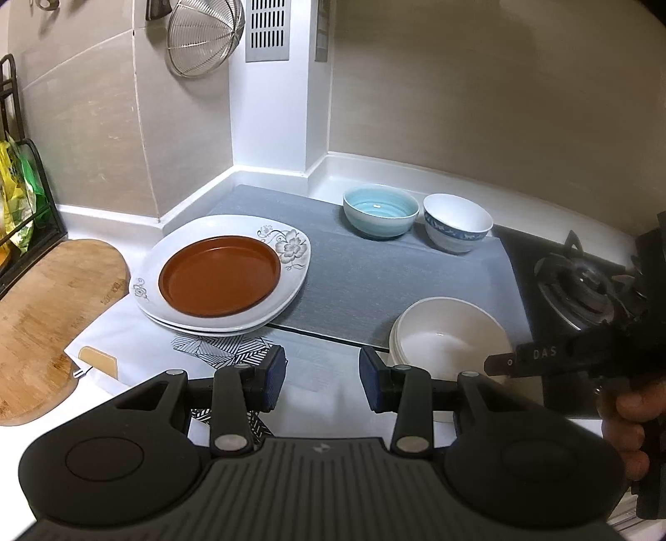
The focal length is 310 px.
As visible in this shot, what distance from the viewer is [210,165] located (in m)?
0.48

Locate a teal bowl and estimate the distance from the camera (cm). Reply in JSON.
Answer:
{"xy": [381, 207], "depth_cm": 50.7}

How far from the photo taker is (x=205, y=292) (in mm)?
338

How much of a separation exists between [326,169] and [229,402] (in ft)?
2.06

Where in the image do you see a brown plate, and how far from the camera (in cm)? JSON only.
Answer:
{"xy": [220, 281], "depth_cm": 35.6}

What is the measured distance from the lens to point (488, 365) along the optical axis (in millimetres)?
238

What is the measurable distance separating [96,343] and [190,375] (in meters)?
0.12

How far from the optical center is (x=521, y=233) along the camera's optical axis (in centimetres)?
52.5

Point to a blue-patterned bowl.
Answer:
(458, 220)

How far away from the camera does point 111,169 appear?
1.176 feet

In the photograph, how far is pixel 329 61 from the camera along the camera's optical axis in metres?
0.49

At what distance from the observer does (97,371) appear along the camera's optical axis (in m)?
0.23

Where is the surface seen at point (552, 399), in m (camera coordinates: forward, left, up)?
(0.252, -0.250, -0.132)

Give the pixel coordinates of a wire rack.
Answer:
(21, 199)

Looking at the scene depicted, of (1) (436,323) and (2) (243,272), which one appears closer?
(1) (436,323)

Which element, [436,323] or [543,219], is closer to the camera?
[436,323]

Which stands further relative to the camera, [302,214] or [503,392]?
[302,214]

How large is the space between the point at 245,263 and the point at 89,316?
0.22m

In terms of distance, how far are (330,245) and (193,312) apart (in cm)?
22.3

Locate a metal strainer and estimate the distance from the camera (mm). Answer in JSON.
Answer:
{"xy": [204, 37], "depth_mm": 312}

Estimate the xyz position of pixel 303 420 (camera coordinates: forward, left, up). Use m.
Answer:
(0.245, 0.019, -0.121)

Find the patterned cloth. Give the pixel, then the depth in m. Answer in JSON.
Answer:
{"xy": [220, 347], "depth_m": 0.300}

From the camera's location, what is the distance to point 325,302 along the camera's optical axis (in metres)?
0.36
